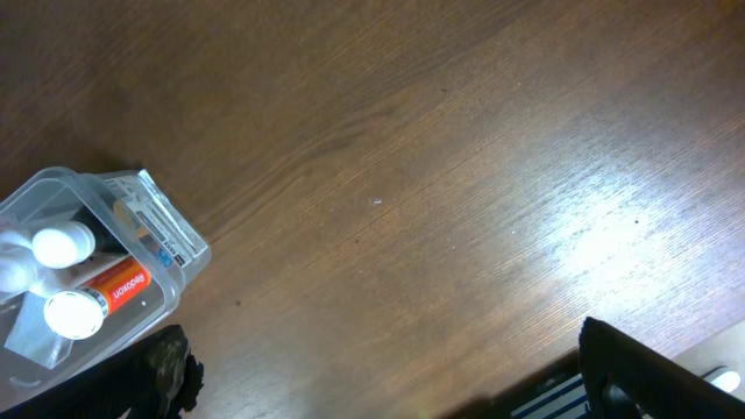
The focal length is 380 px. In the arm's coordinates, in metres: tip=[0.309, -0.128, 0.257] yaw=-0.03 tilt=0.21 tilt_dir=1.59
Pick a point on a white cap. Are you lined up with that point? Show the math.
White cap: pixel (63, 244)
Going straight down, the gripper lands at: (373, 184)
Error right in the picture ≈ -0.208 m
Error up in the picture ≈ -0.025 m
Picture right, in the arm's axes = (cos(yaw), sin(yaw)) = (cos(-0.03), sin(-0.03)) = (1.000, -0.030)
Picture up, in the arm's axes = (-sin(yaw), cos(yaw)) = (0.030, 1.000)
Move = error right * picture right + error up * picture up = -0.208 * (1.000, -0.030) + (-0.025) * (0.030, 1.000) = (-0.209, -0.019) m
Goal = tip + move = (0.309, -0.128) + (-0.209, -0.019) = (0.100, -0.147) m
Distance to move = sqrt((-0.209)^2 + (-0.019)^2) = 0.210 m
Lined up (within 0.02 m)? 0.210 >= 0.02, so no
